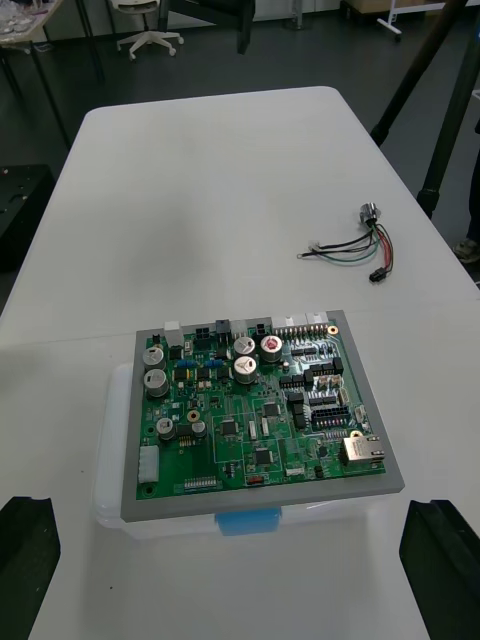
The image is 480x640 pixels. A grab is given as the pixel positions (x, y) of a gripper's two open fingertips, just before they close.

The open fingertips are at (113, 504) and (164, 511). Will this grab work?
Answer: No

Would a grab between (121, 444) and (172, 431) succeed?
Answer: No

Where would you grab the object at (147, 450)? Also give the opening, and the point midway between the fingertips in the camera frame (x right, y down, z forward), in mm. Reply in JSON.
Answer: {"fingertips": [[126, 467], [175, 465]], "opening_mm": 35, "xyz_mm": [-59, 103, 277]}

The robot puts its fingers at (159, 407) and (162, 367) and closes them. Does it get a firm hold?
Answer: No

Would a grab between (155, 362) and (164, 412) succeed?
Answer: No

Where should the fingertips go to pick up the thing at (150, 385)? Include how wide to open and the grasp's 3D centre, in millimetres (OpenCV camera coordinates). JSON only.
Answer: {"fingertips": [[121, 409], [192, 367]], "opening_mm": 64, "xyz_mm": [-61, 54, 315]}

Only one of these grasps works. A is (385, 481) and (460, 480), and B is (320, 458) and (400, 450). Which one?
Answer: B

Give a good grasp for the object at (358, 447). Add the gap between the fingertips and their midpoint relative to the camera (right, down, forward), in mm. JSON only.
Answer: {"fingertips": [[353, 427], [367, 482]], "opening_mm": 39, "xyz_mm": [88, 93, 274]}

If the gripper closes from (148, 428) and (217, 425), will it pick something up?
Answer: Yes

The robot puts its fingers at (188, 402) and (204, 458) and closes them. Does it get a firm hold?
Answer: Yes

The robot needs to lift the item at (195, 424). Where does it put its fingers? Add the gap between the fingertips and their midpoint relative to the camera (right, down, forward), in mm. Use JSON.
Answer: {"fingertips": [[146, 418], [217, 448]], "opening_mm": 61, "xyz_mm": [-40, 83, 291]}

